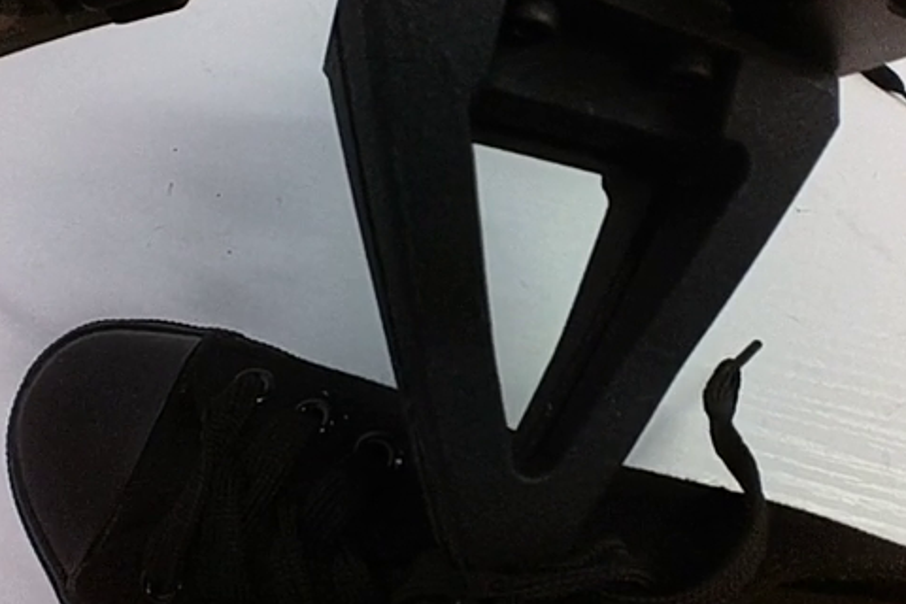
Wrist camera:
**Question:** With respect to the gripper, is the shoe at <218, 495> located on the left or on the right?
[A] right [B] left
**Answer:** B

